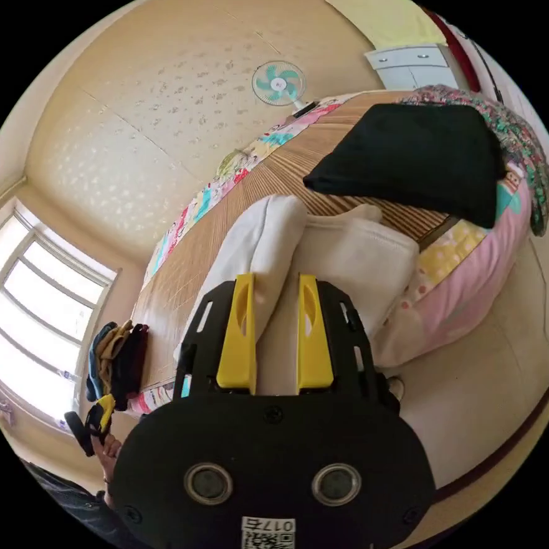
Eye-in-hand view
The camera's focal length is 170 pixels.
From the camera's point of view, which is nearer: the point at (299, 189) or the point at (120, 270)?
point at (299, 189)
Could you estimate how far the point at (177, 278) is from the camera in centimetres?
74.1
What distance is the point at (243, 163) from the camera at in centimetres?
112.8
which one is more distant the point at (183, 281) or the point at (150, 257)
point at (150, 257)
